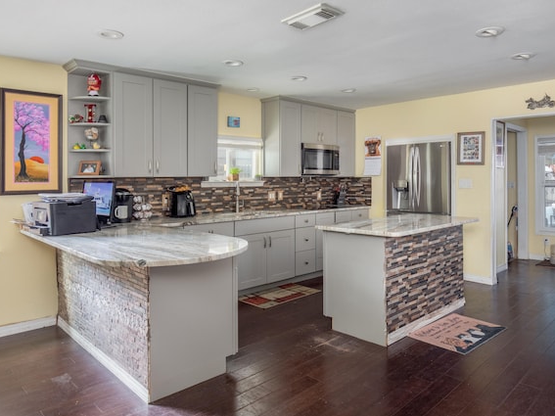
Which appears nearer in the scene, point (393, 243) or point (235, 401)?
point (235, 401)

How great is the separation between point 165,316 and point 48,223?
4.49ft

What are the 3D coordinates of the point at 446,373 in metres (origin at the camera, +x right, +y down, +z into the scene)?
(1.12, 1.09, 2.81)

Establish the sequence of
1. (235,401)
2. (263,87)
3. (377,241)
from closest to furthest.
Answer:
(235,401)
(377,241)
(263,87)

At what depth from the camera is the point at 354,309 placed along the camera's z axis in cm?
344

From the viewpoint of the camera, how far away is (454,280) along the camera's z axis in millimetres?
4139

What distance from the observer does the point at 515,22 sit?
294cm

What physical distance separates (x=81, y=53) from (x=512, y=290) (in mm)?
5073

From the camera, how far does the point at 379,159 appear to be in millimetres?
6231

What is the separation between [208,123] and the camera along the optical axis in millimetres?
4619

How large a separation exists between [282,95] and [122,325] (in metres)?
3.60

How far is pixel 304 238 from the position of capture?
526cm

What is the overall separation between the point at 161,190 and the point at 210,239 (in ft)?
6.32

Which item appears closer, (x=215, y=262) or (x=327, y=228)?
(x=215, y=262)

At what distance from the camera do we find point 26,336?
3.52 meters

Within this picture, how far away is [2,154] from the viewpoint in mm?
3509

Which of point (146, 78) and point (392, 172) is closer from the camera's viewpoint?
point (146, 78)

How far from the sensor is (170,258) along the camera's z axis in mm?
2198

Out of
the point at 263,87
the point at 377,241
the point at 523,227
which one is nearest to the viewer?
the point at 377,241

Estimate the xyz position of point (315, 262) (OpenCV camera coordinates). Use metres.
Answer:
(0.49, 0.71, 5.45)

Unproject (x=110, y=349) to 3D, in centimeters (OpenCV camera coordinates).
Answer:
(-113, 96, 283)

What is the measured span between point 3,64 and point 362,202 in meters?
4.84

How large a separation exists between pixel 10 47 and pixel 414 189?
4.84m
